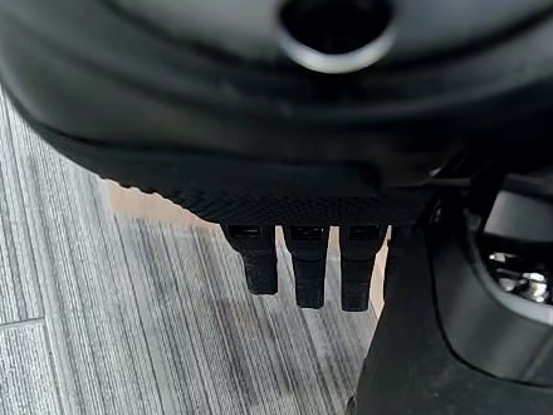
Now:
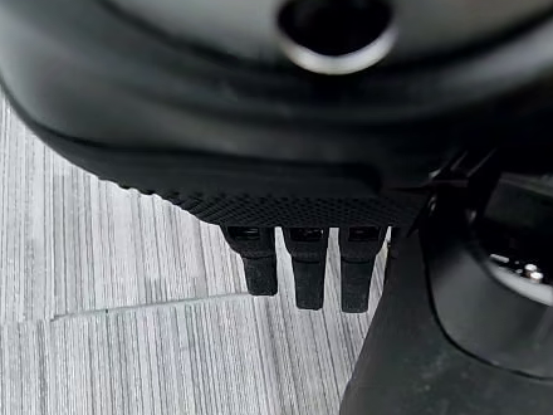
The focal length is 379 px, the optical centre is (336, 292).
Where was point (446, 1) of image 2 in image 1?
on the gripper
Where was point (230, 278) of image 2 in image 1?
[11, 302]
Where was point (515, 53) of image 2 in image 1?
on the gripper
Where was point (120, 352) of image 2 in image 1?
out of view
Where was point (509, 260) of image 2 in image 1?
on the gripper
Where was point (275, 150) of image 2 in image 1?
on the gripper
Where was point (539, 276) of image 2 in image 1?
on the gripper
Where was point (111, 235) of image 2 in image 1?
out of view
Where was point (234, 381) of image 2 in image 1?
out of view
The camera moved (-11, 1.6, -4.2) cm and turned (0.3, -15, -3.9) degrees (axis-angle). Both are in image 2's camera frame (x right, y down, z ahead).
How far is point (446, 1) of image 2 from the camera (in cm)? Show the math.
Match in image 1: it moves with the camera, so can't triangulate
Depth ≈ 4.2 cm
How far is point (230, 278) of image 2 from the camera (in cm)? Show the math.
Match in image 1: (11, 302)
Lens distortion: small
Corrected for the turn = (11, 302) rotated by (-0.3, 15, 3.9) degrees = (154, 287)
Disparity in x = 154 − 230 = -76 px
Pixels from centre = 154 − 336 = -182 px
Depth = (focal length × move right − pixels from centre × move ahead) ÷ disparity = (379 × (-11) − (-182) × (-4.2)) ÷ (-76) = (-4169 − 764.4) ÷ (-76) = -4933.4 ÷ (-76) = 64.9 cm
